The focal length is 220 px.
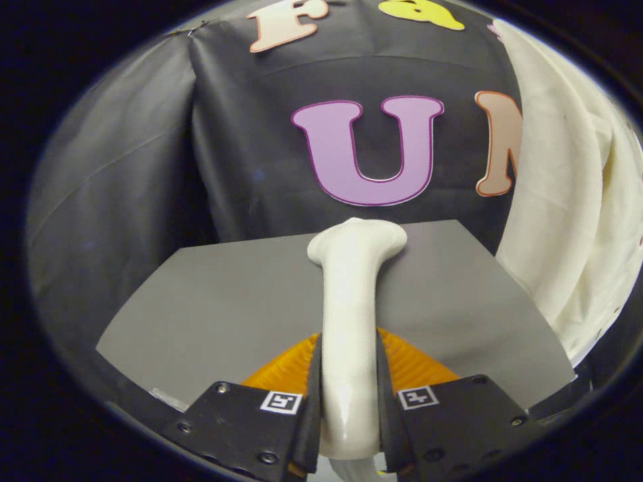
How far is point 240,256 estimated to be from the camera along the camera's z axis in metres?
0.306

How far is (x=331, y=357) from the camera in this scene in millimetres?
109

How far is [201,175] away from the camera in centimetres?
41.8

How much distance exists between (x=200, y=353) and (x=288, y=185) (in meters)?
0.437

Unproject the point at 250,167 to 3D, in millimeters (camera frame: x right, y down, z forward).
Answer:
(-166, -191, 461)

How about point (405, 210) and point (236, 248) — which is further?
point (405, 210)

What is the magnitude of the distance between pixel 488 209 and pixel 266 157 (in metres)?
0.562

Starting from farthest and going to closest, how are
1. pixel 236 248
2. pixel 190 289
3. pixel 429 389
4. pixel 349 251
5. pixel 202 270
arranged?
pixel 236 248
pixel 202 270
pixel 190 289
pixel 349 251
pixel 429 389

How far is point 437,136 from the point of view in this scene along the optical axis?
384mm

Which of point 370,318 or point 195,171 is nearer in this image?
point 370,318

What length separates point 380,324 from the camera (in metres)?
0.157

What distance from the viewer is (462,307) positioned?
0.501 ft

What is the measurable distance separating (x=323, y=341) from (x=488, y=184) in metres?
0.539

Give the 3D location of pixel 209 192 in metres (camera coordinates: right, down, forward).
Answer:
(-0.255, -0.126, 0.442)

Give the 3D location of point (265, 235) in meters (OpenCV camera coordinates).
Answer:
(-0.144, -0.017, 0.550)

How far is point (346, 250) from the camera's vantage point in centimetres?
19.0

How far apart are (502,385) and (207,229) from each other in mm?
573

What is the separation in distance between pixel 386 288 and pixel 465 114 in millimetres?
473

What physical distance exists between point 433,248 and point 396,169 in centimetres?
28.4

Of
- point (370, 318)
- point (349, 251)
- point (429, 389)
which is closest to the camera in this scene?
point (429, 389)

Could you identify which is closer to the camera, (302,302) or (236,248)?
(302,302)

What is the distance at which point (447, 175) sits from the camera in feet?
1.401

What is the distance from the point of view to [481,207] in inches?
17.33
